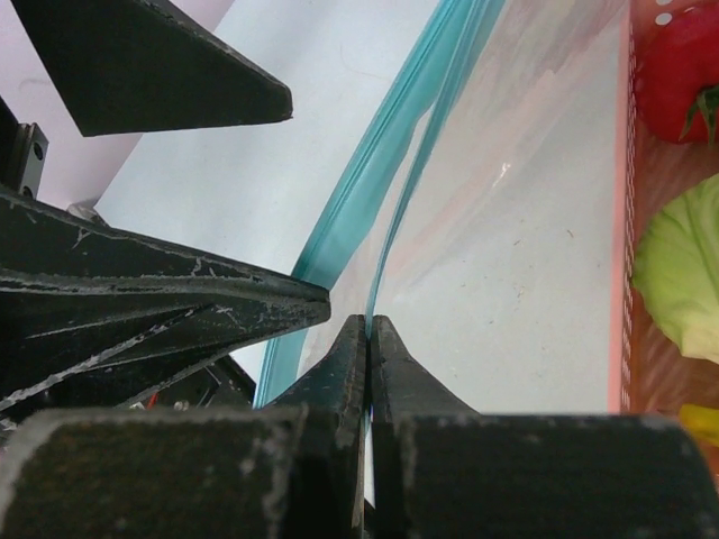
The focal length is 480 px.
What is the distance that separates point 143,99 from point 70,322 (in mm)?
98

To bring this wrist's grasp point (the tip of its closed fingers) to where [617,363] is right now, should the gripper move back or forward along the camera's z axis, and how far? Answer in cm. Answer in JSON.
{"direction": "forward", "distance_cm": 7.8}

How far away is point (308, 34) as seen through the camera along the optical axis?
558mm

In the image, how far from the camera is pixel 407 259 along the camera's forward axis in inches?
15.75

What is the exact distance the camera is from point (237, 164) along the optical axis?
1.789 ft

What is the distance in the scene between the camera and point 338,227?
12.5 centimetres

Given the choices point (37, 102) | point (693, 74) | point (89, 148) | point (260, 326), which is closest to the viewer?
point (260, 326)

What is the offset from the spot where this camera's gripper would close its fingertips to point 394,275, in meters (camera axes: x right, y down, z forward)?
(0.026, -0.013, 0.252)

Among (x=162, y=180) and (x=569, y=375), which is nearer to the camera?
(x=569, y=375)

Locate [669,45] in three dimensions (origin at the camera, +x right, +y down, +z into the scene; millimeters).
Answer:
(182, -131, 277)

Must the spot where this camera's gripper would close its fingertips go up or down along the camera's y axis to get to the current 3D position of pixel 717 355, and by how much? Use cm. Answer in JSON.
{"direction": "down", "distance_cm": 2.4}

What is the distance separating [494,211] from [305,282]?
27.4 centimetres

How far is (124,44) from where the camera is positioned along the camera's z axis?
0.157 m

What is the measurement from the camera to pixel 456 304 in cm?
36.6

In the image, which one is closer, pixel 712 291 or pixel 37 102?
pixel 712 291

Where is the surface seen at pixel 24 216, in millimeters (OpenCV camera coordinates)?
(-60, -10, 87)

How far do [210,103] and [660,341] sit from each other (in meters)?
0.283

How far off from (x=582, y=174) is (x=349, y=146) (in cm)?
21.7

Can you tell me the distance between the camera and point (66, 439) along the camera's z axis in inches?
1.36

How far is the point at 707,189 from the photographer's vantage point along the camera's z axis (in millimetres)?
237

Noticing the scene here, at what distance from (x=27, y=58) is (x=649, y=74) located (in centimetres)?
64.5

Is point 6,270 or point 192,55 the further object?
point 192,55

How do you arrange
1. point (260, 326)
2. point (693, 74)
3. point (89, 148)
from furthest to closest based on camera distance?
point (89, 148), point (693, 74), point (260, 326)

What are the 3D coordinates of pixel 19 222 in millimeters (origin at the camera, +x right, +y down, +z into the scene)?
(-60, -8, 86)

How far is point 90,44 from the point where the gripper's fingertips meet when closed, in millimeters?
127

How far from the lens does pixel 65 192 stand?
670 millimetres

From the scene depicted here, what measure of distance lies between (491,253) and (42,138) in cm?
29.0
